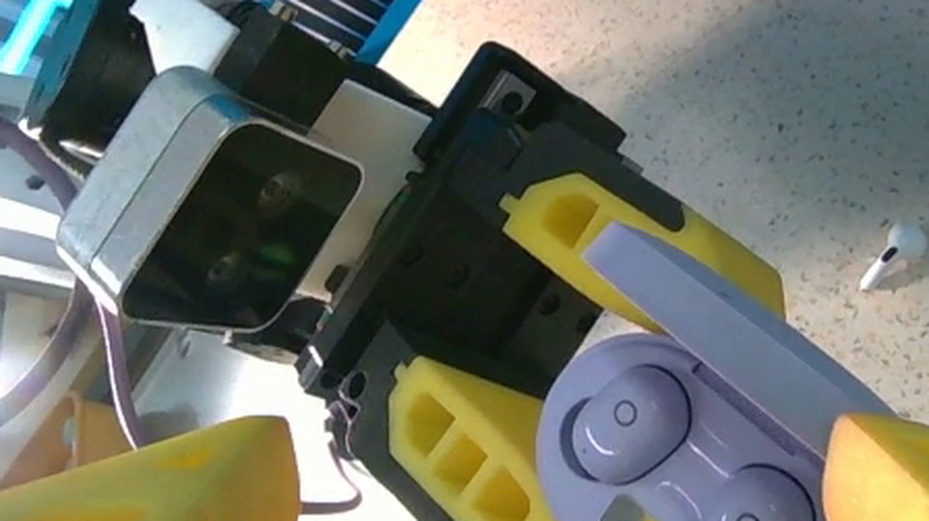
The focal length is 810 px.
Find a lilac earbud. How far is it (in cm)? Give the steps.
Location: (632, 424)
Endpoints: (584, 467), (678, 383)
Apparent size = √((678 − 584)² + (467 − 383)²) = 126 px
True size ≈ 2.2 cm
Depth = focal length × true size ÷ apparent size = 810 × 2.2 ÷ 126 = 14.1 cm
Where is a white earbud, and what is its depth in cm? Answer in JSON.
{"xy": [907, 244], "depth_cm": 31.6}
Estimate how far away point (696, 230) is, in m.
0.151
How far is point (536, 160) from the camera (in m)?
0.171
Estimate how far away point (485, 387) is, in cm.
17.2
